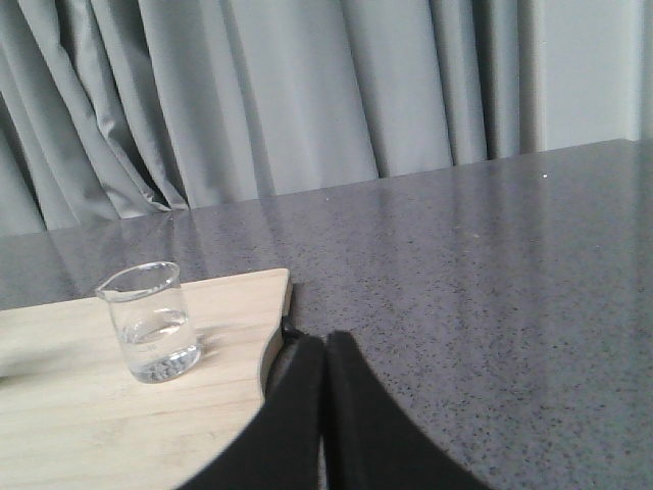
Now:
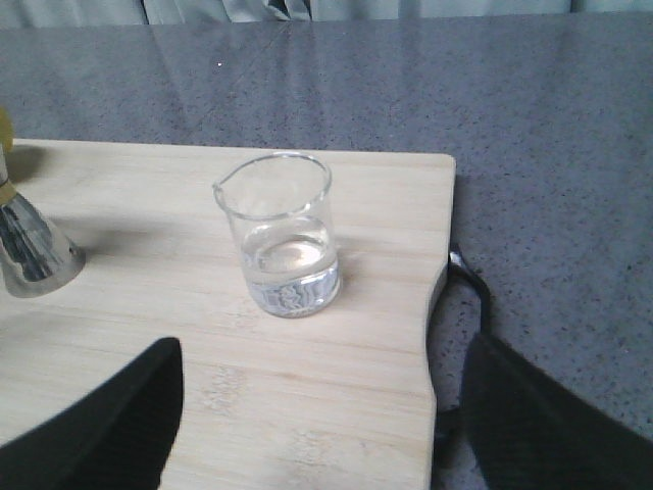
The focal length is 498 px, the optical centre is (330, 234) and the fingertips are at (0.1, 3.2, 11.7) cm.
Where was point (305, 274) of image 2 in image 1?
[171, 347]
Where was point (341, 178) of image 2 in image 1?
[206, 295]
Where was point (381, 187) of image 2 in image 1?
[235, 294]
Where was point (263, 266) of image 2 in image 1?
[137, 343]
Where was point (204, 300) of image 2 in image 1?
[95, 387]
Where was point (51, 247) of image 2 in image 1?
out of view
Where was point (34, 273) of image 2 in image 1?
out of view
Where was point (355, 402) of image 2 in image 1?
[207, 414]
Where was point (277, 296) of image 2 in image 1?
[150, 366]
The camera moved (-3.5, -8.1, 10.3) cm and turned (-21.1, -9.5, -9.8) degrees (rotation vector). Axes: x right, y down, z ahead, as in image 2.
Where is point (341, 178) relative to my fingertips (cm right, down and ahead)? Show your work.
Same point in image 1: (206, 295)
Lens distortion: small
Corrected for the turn = (206, 295) rotated by (21.1, 9.5, 9.8) degrees = (296, 95)
Parallax in y = 95 − 178 = -83 px
Pixels from centre = 95 − 234 = -139 px
Depth = (focal length × move down − pixels from centre × move ahead) ÷ parallax = (498 × (-8.1) − (-139) × 10.3) ÷ (-83) = (-4033.8 − (-1431.7)) ÷ (-83) = -2602.1 ÷ (-83) = 31.4 cm
Right of the camera = (x − centre x) × depth ÷ focal length = (341 − 330) × 31.4 ÷ 498 = 0.7 cm
Down from the camera = (y − centre y) × depth ÷ focal length = (178 − 234) × 31.4 ÷ 498 = -3.5 cm
Offset = (right, down, depth) − fingertips = (0.7, -3.5, 31.4) − (0.1, 3.2, 11.7) = (0.6, -6.7, 19.7) cm
Between the fingers? no
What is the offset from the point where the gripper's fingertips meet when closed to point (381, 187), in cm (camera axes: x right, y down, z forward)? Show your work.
Same point in image 1: (235, 294)
Lens distortion: small
Corrected for the turn = (235, 294) rotated by (21.1, 9.5, 9.8) degrees = (325, 98)
Parallax in y = 98 − 187 = -89 px
Pixels from centre = 98 − 234 = -136 px
Depth = (focal length × move down − pixels from centre × move ahead) ÷ parallax = (498 × (-8.1) − (-136) × 10.3) ÷ (-89) = (-4033.8 − (-1400.8)) ÷ (-89) = -2633 ÷ (-89) = 29.6 cm
Right of the camera = (x − centre x) × depth ÷ focal length = (381 − 330) × 29.6 ÷ 498 = 3.0 cm
Down from the camera = (y − centre y) × depth ÷ focal length = (187 − 234) × 29.6 ÷ 498 = -2.8 cm
Offset = (right, down, depth) − fingertips = (3.0, -2.8, 29.6) − (0.1, 3.2, 11.7) = (2.9, -6.0, 17.9) cm
Between the fingers? no
